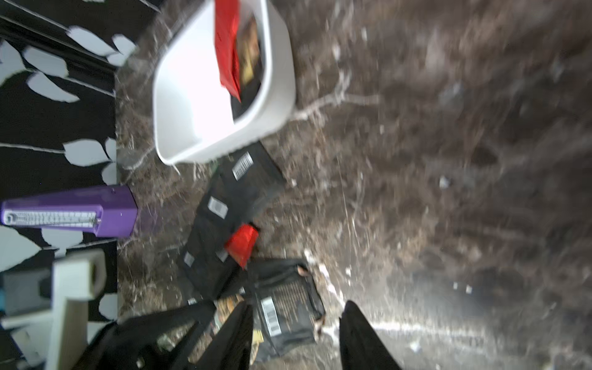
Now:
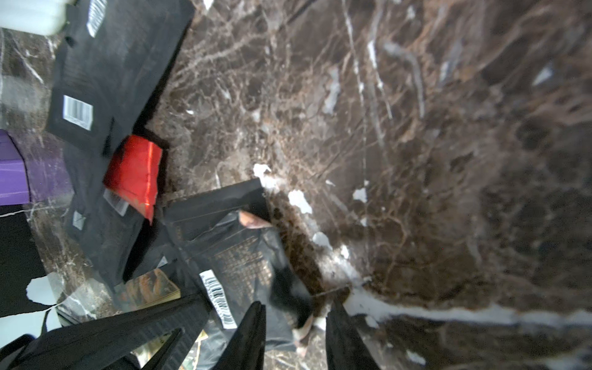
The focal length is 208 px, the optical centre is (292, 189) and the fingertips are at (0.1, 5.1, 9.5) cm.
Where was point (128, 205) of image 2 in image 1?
[227, 256]
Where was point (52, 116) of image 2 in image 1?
[202, 206]
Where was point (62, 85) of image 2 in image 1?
[211, 193]
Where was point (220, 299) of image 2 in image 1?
[272, 317]
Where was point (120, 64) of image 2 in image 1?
[248, 195]
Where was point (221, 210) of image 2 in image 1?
[287, 269]
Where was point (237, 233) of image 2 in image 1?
[292, 278]
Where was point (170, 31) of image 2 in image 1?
[275, 189]
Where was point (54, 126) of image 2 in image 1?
[201, 211]
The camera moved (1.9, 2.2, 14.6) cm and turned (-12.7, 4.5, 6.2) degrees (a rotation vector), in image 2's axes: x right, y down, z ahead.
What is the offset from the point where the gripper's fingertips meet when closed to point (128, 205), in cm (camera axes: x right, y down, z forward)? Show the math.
In image 1: (227, 256)
Lens distortion: small
Corrected for the turn = (227, 256) rotated by (12.7, -4.5, -6.2) degrees = (217, 216)
Disparity in x = 217 - 128 = 89 px
Pixels from centre = 217 - 292 = -75 px
Depth = (focal length * move right - pixels from centre * move ahead) / disparity = (208 * 1.9 - (-75) * 14.6) / 89 = (395.2 - (-1095)) / 89 = 1490.2 / 89 = 16.7 cm
Right of the camera = (x - centre x) * depth / focal length = (128 - 292) * 16.7 / 208 = -13.2 cm
Down from the camera = (y - centre y) * depth / focal length = (205 - 189) * 16.7 / 208 = 1.3 cm
From the fingertips = (right, down, depth) - fingertips = (-13.2, 1.3, 16.7) - (0.1, 5.1, 9.5) = (-13.3, -3.8, 7.2) cm
Between the fingers? no
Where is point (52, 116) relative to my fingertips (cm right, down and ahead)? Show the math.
In image 1: (202, 206)
Lens distortion: small
Corrected for the turn = (202, 206) rotated by (12.7, -4.5, -6.2) degrees = (182, 170)
Disparity in x = 182 - 52 = 130 px
Pixels from centre = 182 - 292 = -110 px
Depth = (focal length * move right - pixels from centre * move ahead) / disparity = (208 * 1.9 - (-110) * 14.6) / 130 = (395.2 - (-1606)) / 130 = 2001.2 / 130 = 15.4 cm
Right of the camera ≈ -17.9 cm
Down from the camera ≈ -5.1 cm
From the fingertips = (right, down, depth) - fingertips = (-17.9, -5.1, 15.4) - (0.1, 5.1, 9.5) = (-18.0, -10.2, 5.9) cm
Between the fingers? no
